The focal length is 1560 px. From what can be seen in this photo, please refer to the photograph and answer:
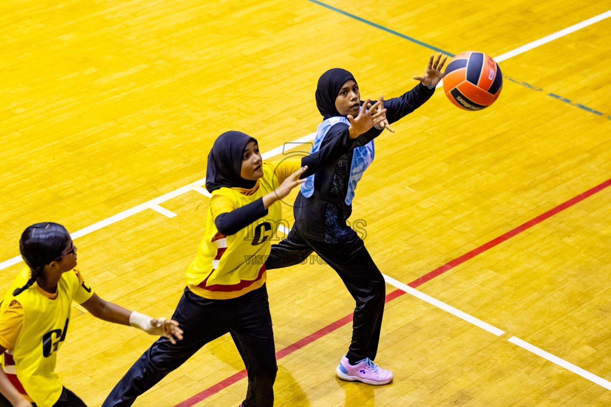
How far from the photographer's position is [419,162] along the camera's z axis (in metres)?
18.1

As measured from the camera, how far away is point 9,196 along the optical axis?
658 inches

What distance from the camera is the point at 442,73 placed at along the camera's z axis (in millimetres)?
12180

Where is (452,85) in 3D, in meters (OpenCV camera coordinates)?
(1.21, -0.98, 12.89)

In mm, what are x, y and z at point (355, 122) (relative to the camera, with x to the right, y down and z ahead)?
(323, -526, 10094)

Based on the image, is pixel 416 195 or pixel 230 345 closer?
pixel 230 345

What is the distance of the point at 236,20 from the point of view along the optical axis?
969 inches

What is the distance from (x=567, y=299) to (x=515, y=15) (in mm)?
12073

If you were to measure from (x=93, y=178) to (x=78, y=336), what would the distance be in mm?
4705

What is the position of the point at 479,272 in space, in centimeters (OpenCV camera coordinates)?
(165, 65, 1476)

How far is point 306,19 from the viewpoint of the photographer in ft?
81.7

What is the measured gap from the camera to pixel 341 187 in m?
11.4

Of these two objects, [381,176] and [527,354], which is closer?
[527,354]

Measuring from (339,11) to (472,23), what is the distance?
7.41 feet

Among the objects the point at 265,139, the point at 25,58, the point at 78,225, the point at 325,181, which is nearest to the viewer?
the point at 325,181

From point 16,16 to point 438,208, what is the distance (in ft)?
34.4

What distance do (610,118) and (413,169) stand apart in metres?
3.46

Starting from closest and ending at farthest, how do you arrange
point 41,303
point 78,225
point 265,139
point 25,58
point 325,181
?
1. point 41,303
2. point 325,181
3. point 78,225
4. point 265,139
5. point 25,58

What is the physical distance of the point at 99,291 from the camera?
14016 millimetres

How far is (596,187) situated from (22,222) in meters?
6.27

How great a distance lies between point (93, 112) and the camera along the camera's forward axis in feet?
65.1

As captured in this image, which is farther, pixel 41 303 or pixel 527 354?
pixel 527 354

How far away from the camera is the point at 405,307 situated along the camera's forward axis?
13852 millimetres
